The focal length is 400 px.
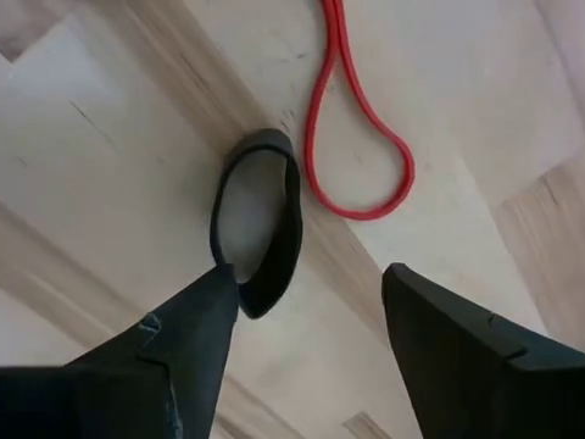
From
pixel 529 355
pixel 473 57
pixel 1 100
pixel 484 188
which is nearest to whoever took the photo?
pixel 529 355

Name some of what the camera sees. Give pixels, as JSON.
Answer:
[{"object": "small black band", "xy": [256, 224]}]

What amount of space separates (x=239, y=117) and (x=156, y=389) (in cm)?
8.1

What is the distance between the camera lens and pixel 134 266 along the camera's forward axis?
12.8cm

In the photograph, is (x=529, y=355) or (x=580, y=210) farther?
(x=580, y=210)

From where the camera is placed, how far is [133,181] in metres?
0.116

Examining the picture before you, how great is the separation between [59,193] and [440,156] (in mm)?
120

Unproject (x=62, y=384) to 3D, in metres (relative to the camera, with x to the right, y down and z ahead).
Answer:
(-0.020, 0.014, 0.033)

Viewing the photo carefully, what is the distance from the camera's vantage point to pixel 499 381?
62 mm

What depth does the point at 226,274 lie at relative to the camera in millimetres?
97

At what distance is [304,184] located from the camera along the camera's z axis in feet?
0.418

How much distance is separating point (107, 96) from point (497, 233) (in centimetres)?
14.1

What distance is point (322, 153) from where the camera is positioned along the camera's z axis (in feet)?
0.406

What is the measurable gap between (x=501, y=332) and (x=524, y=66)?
9.4cm

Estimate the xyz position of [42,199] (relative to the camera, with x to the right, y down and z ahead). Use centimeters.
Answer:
(-7.3, -0.6, 11.3)

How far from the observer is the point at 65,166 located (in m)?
0.110

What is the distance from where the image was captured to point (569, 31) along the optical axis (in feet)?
0.403

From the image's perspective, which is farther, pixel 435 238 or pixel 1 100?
pixel 435 238
